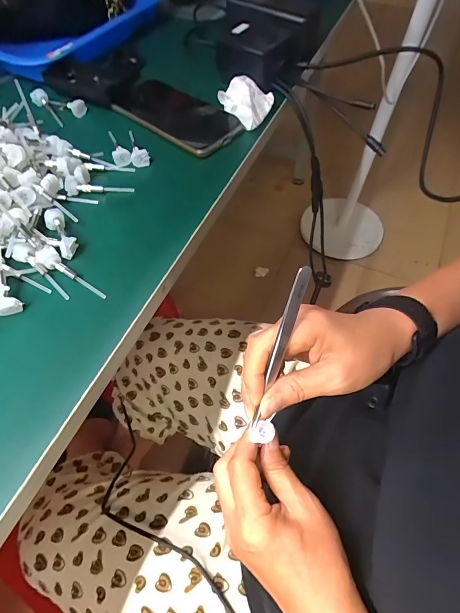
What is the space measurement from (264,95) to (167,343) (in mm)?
359

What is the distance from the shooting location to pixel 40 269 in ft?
0.96

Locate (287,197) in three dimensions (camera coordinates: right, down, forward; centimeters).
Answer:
(22.2, -41.7, 132.2)

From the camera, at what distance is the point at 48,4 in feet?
1.60

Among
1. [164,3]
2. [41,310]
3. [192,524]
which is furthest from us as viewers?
[164,3]

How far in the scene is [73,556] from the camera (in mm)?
397

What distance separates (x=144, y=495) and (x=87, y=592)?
4.12 inches

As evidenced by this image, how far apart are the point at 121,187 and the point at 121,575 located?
412 mm

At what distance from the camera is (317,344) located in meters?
0.24

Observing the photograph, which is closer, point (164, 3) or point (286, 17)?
point (286, 17)

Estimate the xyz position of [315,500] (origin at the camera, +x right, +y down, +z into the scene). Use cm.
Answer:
(6.1, 13.8, 24.4)

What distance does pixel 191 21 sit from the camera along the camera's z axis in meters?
0.50

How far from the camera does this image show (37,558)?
41.1 centimetres

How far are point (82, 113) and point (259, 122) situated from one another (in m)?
0.22

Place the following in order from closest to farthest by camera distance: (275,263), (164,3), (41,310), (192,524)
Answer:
(41,310), (192,524), (164,3), (275,263)

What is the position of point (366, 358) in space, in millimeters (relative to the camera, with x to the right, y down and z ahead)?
(98, 37, 248)

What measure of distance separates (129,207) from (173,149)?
0.312ft

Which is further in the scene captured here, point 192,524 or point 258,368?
point 192,524

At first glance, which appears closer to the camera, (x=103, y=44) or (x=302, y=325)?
(x=302, y=325)

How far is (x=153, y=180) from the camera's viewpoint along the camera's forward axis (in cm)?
36.1

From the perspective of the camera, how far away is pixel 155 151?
1.242 ft

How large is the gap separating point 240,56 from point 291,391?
0.39 m

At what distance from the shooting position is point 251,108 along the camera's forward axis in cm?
37.6
